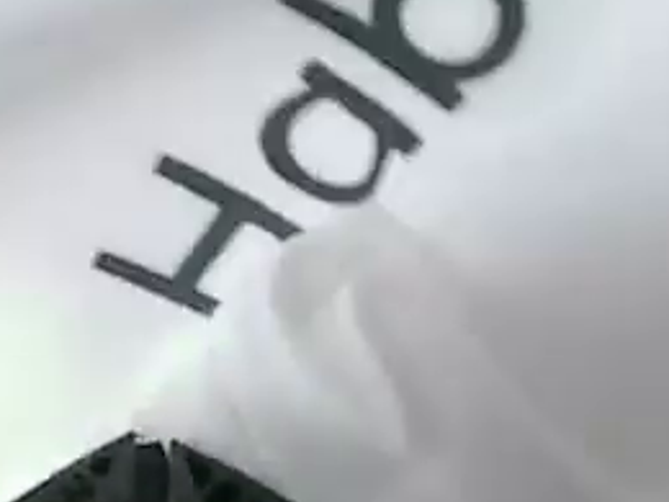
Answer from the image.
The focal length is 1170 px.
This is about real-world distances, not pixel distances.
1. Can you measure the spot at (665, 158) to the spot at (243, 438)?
I get 5.3 cm.
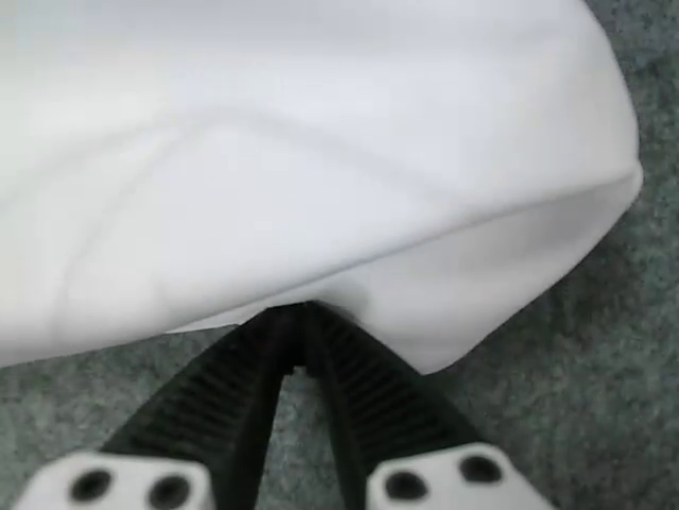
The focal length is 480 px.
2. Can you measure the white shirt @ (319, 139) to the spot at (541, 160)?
I get 5.2 cm.
